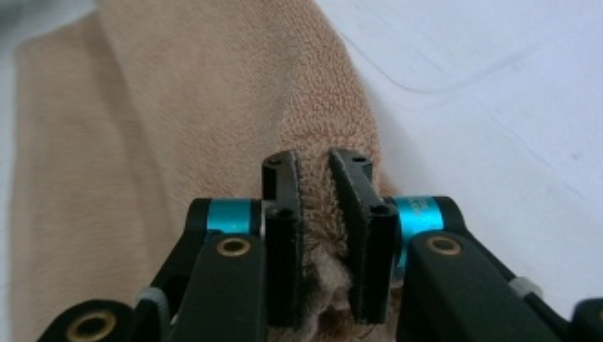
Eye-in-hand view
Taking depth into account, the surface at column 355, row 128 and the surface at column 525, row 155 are 0.085 meters apart.
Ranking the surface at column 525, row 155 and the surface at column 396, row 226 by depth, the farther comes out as the surface at column 525, row 155.
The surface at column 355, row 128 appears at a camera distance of 0.149 meters.
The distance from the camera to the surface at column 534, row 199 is 0.169 meters.
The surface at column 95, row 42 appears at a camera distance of 0.309 meters.
